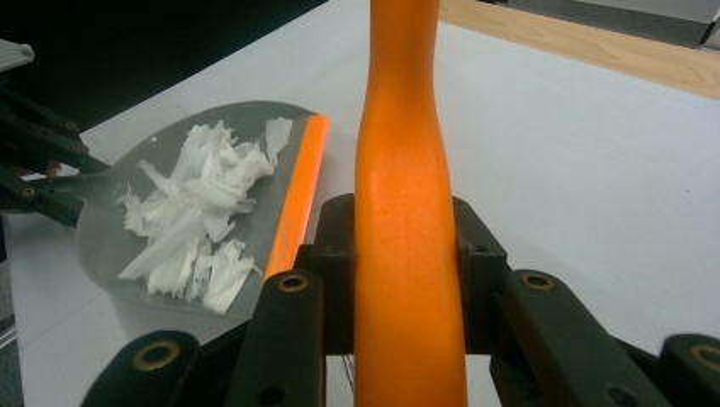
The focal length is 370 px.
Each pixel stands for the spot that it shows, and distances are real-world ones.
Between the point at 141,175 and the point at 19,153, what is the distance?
82mm

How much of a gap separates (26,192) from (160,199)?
7.8 centimetres

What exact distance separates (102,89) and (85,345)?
31.9cm

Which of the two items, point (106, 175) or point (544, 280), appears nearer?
point (544, 280)

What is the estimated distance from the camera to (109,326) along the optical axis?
253mm

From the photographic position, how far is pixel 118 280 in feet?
0.746

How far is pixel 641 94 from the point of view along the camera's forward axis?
299mm

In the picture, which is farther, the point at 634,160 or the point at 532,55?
the point at 532,55

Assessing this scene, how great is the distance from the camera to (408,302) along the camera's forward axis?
0.076m

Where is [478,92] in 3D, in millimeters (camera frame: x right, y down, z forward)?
(109, -102, 339)

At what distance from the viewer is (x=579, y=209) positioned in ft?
0.803

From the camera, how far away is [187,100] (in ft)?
1.382

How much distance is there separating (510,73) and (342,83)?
0.544 feet

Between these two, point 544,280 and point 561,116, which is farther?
point 561,116

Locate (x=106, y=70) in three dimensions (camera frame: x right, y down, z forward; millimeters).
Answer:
(-295, -155, 426)

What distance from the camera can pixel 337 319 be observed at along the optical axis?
0.079 m

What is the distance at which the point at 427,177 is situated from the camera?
0.088m
